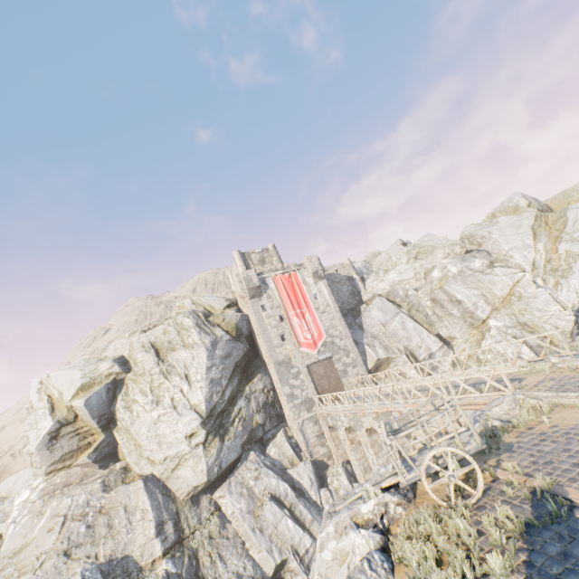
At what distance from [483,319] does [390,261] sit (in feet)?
43.2

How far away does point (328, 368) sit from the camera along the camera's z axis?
2845 centimetres

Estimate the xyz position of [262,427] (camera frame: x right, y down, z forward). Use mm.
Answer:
(-2331, 12048, 25281)

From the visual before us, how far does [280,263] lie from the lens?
3669 cm

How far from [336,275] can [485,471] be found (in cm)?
3037

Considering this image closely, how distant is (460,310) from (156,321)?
31629 millimetres

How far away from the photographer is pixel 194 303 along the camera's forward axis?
31.1 meters

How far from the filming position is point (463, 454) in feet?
20.5

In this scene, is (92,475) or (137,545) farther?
(92,475)

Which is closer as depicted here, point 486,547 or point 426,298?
point 486,547

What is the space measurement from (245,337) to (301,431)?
9.85 meters

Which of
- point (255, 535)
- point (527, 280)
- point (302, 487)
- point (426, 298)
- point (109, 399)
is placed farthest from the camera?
point (426, 298)

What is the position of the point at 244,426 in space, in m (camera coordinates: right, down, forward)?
(-3.74, 11.46, 24.20)

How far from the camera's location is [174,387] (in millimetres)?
23812

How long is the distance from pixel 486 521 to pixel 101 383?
2792 centimetres

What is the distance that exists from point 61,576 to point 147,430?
27.4 feet

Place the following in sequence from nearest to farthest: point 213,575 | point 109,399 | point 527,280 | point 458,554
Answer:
point 458,554 → point 213,575 → point 109,399 → point 527,280

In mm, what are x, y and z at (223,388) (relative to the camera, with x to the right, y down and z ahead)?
(-5617, 8368, 24453)

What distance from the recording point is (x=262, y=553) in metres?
18.6

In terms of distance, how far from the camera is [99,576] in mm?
16000

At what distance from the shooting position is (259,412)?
84.2ft

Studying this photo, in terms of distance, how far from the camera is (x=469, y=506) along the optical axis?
598 centimetres

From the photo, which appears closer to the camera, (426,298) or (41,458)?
(41,458)
